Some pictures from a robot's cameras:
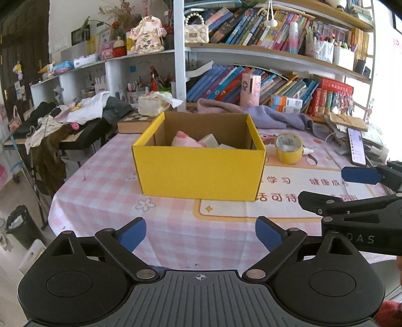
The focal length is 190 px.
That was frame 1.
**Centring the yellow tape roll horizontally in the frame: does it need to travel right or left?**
left

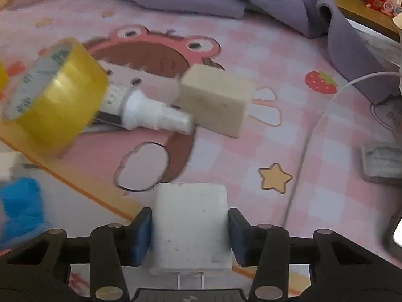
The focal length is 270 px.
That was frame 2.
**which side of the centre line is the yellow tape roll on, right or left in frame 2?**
left

